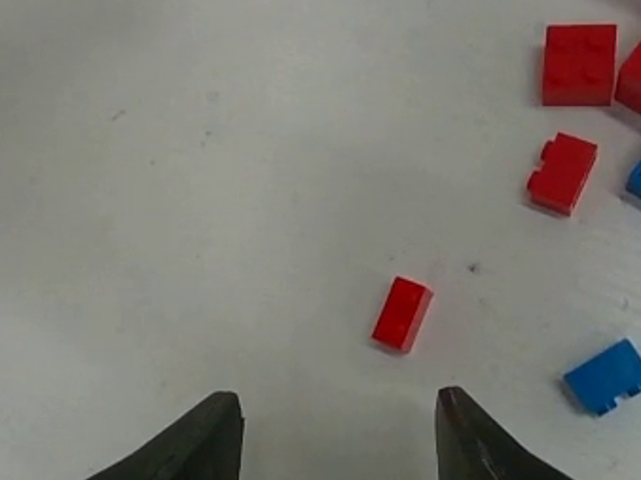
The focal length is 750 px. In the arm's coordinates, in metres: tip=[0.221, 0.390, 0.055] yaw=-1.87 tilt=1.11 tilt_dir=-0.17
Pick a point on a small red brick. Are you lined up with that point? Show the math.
Small red brick: pixel (401, 313)
Where the gripper would land if lowered vertically: (376, 417)
Gap right in the image ~ 0.009 m
Gap up in the image ~ 0.023 m
Image right, in the arm's axes = (cos(yaw), sin(yaw)) = (cos(-1.87), sin(-1.87)) = (-0.295, -0.956)
Image up, in the arm's axes = (-sin(yaw), cos(yaw)) = (0.956, -0.295)
Move = gap right * image right + gap up * image up = 0.009 * (-0.295, -0.956) + 0.023 * (0.956, -0.295) = (0.019, -0.015) m
Goal = tip + move = (0.221, 0.390) + (0.019, -0.015) = (0.240, 0.375) m
Distance to move = sqrt(0.019**2 + (-0.015)**2) = 0.024 m
Lined up (within 0.02 m)? 0.024 >= 0.02, so no
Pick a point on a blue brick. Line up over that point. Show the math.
Blue brick: pixel (607, 378)
Where the gripper would land if lowered vertically: (376, 417)
Gap right in the image ~ 0.053 m
Gap up in the image ~ 0.006 m
Image right, in the arm's axes = (cos(yaw), sin(yaw)) = (cos(-1.87), sin(-1.87)) = (-0.295, -0.956)
Image up, in the arm's axes = (-sin(yaw), cos(yaw)) = (0.956, -0.295)
Move = gap right * image right + gap up * image up = 0.053 * (-0.295, -0.956) + 0.006 * (0.956, -0.295) = (-0.010, -0.052) m
Goal = tip + move = (0.221, 0.390) + (-0.010, -0.052) = (0.211, 0.338) m
Distance to move = sqrt((-0.010)**2 + (-0.052)**2) = 0.053 m
Already lined up (within 0.02 m)? 0.053 >= 0.02, so no
